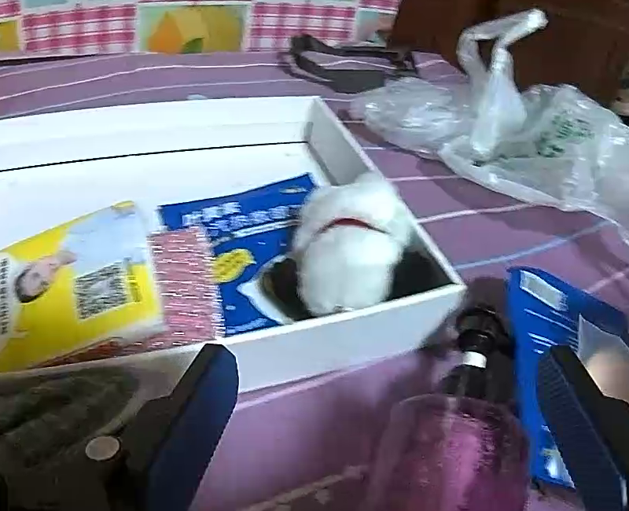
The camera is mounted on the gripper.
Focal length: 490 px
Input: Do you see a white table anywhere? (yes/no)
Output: No
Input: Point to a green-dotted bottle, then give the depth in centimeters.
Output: There isn't a green-dotted bottle in this view.
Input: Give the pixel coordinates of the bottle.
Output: (454,490)
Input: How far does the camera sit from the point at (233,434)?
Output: Around 18.3 cm
